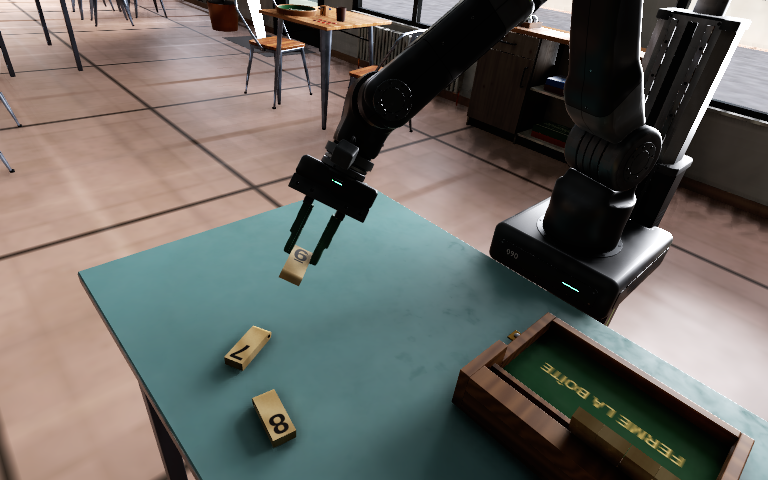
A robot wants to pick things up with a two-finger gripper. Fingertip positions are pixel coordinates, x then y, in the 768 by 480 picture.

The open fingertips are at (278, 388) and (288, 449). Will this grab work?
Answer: Yes

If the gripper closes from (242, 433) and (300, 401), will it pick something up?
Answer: Yes

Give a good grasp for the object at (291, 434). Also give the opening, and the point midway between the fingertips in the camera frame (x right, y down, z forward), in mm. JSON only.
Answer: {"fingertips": [[252, 427], [292, 409]], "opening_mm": 51, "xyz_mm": [-136, 220, 567]}

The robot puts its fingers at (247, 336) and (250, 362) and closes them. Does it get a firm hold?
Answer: No

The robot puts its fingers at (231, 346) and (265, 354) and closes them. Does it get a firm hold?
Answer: Yes

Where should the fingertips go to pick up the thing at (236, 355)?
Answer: [[233, 343], [264, 355]]

